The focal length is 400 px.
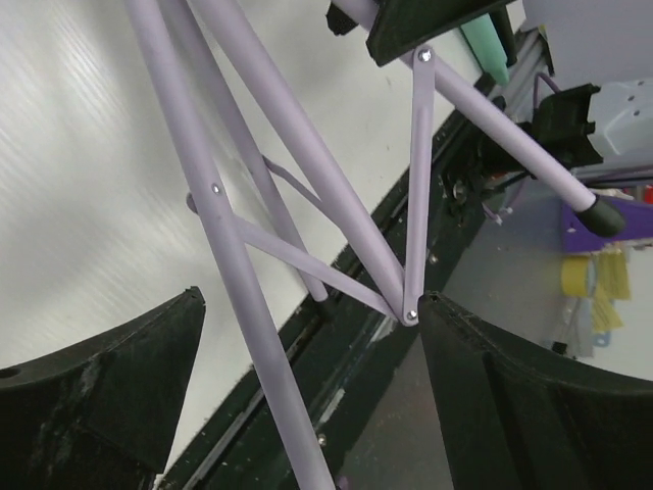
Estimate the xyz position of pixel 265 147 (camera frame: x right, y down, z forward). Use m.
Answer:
(-0.050, -0.081, 0.316)

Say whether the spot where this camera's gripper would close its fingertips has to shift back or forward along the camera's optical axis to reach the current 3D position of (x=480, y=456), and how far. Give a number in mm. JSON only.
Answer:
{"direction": "back", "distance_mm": 58}

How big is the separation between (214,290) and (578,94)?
1.422 ft

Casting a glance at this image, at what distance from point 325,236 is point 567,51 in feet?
1.996

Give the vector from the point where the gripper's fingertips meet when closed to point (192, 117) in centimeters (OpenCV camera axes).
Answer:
(-4.8, -7.2, 1.0)

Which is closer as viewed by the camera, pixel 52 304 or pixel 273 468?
pixel 52 304

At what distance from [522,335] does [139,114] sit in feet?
2.209

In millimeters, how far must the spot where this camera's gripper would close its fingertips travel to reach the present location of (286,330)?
200

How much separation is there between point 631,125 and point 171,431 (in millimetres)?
473

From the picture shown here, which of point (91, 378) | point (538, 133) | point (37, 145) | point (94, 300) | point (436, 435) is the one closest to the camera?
point (91, 378)

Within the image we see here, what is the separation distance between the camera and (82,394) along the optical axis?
0.076m

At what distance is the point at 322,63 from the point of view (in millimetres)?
351

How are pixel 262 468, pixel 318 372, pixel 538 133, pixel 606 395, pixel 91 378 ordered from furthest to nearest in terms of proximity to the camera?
pixel 538 133 > pixel 318 372 > pixel 262 468 > pixel 91 378 > pixel 606 395

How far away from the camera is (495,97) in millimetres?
577

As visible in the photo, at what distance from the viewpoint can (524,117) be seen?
0.649m

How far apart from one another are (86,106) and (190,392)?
19.7 cm

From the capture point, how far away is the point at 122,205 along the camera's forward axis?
0.810 ft

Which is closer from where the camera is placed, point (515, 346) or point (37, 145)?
point (515, 346)

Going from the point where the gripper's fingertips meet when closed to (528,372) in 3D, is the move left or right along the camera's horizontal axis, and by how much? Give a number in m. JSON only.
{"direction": "right", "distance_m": 0.043}

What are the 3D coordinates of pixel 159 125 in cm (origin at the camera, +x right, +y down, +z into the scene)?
(-11.1, -8.1, 25.9)

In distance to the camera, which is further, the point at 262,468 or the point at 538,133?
the point at 538,133

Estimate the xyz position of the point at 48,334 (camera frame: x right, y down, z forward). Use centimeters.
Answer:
(-15.9, 4.8, 22.3)

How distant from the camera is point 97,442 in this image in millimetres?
81

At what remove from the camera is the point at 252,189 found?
30.9 cm

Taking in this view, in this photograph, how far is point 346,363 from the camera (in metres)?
0.390

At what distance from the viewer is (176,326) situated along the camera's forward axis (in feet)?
0.401

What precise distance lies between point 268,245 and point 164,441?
100mm
